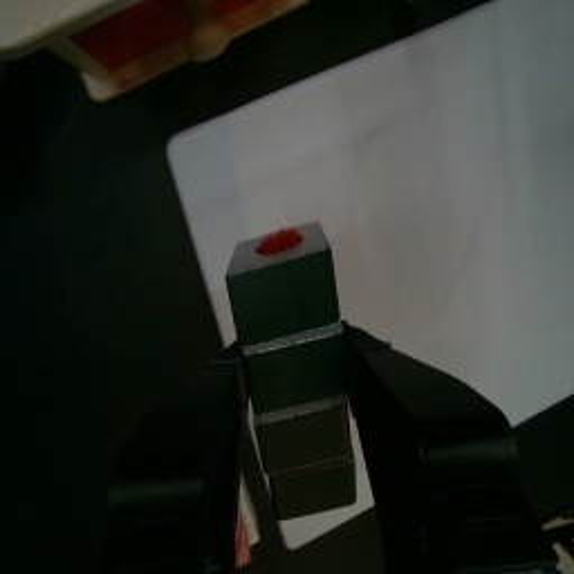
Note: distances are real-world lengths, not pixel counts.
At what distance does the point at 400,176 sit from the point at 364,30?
0.07 meters

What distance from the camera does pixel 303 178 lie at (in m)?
0.23

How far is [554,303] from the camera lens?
0.893ft

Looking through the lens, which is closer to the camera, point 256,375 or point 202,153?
point 256,375

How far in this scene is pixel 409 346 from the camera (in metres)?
0.26

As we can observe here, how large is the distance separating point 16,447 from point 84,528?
6.6 cm

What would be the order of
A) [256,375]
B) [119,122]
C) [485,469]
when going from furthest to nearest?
1. [119,122]
2. [256,375]
3. [485,469]

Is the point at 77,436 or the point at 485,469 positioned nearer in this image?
the point at 485,469

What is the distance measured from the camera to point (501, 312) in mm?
268

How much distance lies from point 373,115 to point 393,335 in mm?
117

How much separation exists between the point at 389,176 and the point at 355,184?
2.3cm

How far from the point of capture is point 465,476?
2.82 inches

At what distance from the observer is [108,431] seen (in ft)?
0.81

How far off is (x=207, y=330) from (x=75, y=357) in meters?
0.09

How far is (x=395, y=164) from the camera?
233mm

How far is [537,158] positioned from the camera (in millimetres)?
245

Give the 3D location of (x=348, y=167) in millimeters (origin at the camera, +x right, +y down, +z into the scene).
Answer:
(40, -60, 230)

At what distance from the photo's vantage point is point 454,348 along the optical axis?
26.9 cm

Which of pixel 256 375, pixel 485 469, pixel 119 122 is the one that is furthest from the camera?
pixel 119 122

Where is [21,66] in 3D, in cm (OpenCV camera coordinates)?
(-14.9, -9.4, 19.4)

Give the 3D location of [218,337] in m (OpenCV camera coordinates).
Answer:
(-0.048, 0.025, 0.243)

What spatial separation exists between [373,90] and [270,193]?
8.1cm
